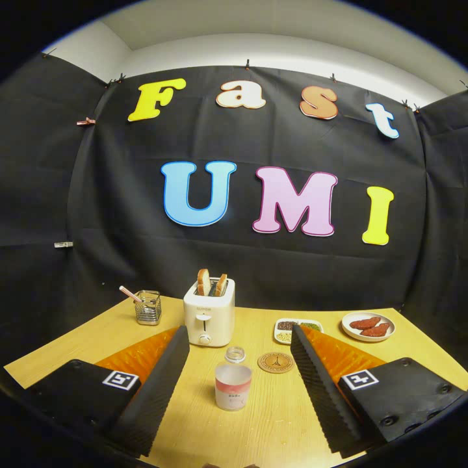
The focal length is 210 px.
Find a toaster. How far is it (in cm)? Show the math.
Location: (208, 309)
Endpoints: (184, 312), (234, 312)
Size in pixels = 234 − 184 = 50 px
True size ≈ 12.7 cm
Depth = focal length × true size / size in pixels = 210 × 12.7 / 50 = 53.3 cm
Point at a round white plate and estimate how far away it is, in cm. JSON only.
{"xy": [359, 316], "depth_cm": 67.6}
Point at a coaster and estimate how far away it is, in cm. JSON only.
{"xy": [275, 363], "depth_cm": 45.8}
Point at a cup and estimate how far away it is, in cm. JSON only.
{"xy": [231, 372], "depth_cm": 26.7}
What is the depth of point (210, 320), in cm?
50.0
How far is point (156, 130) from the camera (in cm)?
82.0
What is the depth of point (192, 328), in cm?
51.0
